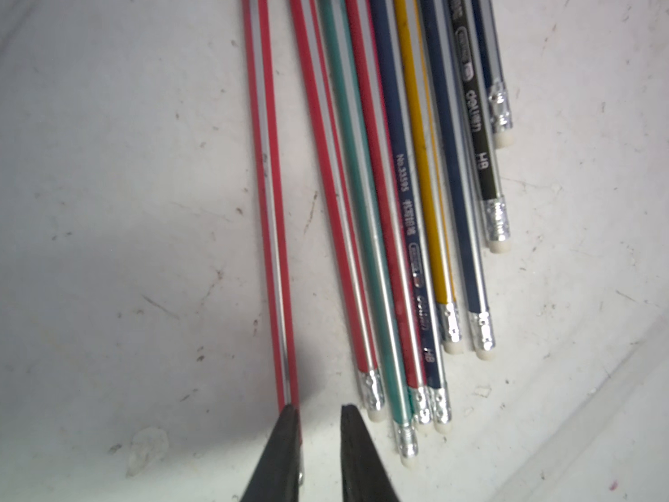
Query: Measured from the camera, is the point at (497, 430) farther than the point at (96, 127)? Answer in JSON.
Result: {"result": true}
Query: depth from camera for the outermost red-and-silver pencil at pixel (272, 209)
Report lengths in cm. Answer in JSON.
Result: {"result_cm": 9.8}
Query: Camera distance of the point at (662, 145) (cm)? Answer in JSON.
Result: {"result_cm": 13.0}
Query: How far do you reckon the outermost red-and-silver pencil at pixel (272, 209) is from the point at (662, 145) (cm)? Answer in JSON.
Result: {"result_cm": 16.2}
